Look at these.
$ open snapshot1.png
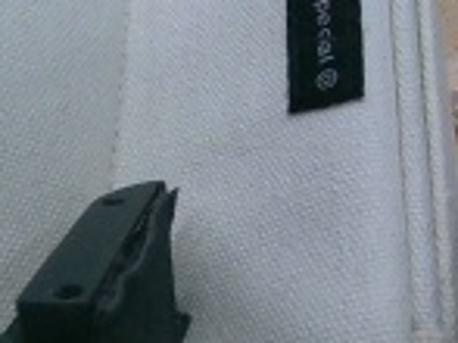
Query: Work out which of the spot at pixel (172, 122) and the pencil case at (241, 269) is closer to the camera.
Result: the pencil case at (241, 269)
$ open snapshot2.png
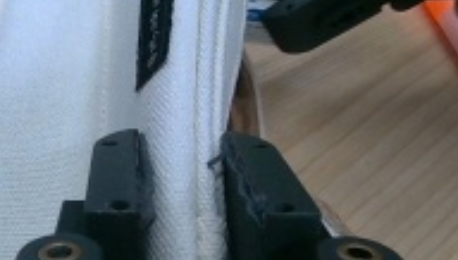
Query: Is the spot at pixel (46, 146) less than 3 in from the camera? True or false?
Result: false
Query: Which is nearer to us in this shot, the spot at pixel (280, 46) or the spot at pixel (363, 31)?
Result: the spot at pixel (280, 46)
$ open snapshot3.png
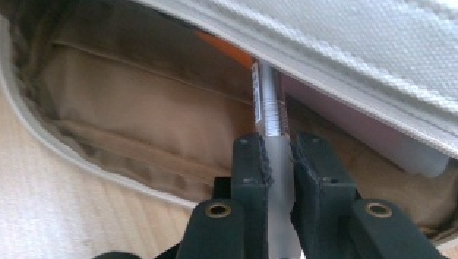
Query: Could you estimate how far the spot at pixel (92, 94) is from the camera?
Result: 5.7 in
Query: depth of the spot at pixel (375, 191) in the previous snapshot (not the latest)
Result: 8.9 in
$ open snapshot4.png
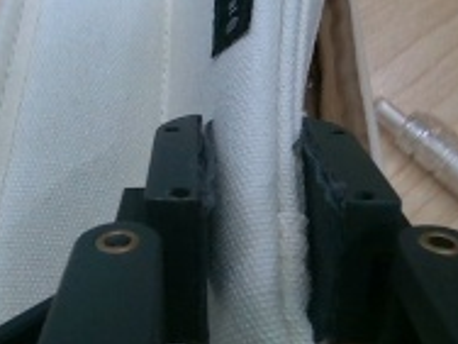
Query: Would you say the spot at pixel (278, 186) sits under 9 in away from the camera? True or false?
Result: true
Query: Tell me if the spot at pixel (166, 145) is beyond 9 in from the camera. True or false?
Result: false
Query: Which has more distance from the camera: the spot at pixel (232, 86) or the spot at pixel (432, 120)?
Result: the spot at pixel (432, 120)
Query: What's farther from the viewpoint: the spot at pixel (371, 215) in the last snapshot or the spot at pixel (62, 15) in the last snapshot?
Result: the spot at pixel (62, 15) in the last snapshot
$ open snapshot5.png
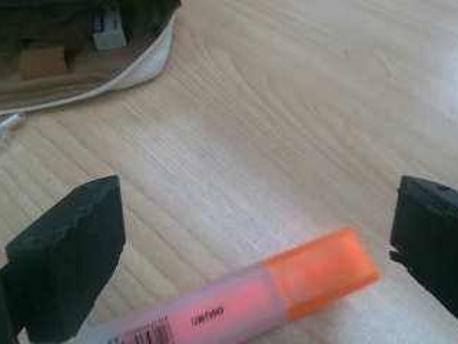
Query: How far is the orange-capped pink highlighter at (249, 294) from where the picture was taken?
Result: 4.6 in
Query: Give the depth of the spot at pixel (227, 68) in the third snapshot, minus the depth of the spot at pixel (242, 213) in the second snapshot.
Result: 2.1 in
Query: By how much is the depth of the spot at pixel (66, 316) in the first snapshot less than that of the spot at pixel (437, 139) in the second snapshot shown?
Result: 7.1 in
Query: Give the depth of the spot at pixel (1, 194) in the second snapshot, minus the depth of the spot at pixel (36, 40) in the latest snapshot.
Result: -1.1 in
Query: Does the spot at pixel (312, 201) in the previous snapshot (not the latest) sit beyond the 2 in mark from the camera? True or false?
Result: true
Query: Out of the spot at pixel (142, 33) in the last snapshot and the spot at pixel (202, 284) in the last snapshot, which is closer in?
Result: the spot at pixel (202, 284) in the last snapshot
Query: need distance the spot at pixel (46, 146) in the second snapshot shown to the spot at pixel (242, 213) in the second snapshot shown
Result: 4.3 in
